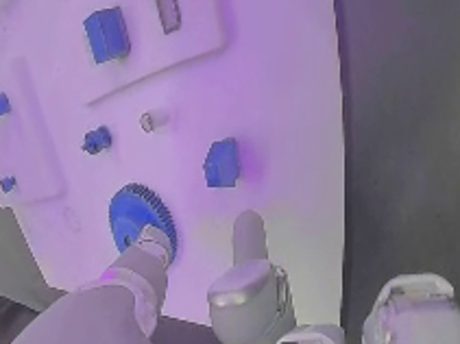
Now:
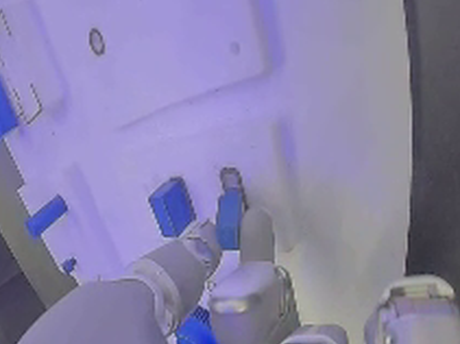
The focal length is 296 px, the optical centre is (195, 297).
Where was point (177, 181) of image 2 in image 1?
[113, 9]
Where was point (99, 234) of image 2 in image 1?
[38, 130]
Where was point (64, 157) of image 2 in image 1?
[12, 52]
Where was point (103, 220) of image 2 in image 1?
[43, 113]
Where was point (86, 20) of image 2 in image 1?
out of view
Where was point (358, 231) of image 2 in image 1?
[286, 10]
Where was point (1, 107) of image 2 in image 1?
out of view
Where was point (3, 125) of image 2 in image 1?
out of view
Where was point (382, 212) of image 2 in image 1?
out of view
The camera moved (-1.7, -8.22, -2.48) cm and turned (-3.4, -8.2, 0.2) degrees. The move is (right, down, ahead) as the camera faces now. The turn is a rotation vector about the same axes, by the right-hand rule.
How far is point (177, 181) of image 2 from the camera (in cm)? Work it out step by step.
In image 1: (113, 9)
Lens distortion: too large to triangulate
Estimated depth ≈ 14.9 cm
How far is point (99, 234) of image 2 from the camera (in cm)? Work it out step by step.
In image 1: (38, 130)
Lens distortion: too large to triangulate
Estimated depth ≈ 25.3 cm
